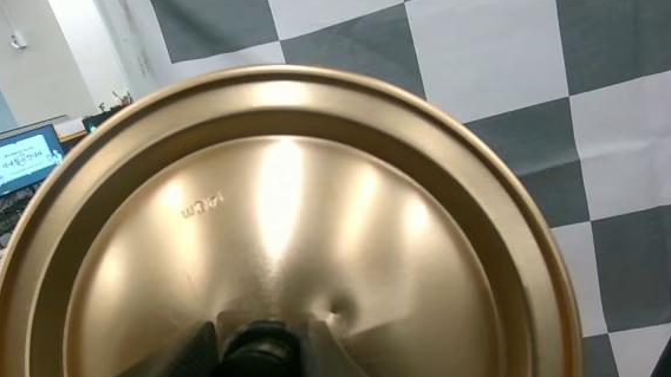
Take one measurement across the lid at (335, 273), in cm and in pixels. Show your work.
True span ≈ 17.4 cm
Edge pixels: (17, 228), (574, 307)
Span in the image = sqrt((574 - 17)^2 + (307 - 228)^2) = 563 px
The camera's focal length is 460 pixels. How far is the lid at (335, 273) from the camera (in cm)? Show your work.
Depth = focal length * true span / span in the image = 460 * 17.4 / 563 = 14.2 cm
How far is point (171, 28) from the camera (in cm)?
59.4
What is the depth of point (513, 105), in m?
0.559
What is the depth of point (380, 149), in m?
0.146
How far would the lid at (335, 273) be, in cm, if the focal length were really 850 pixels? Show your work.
Depth = focal length * true span / span in the image = 850 * 17.4 / 563 = 26.3 cm
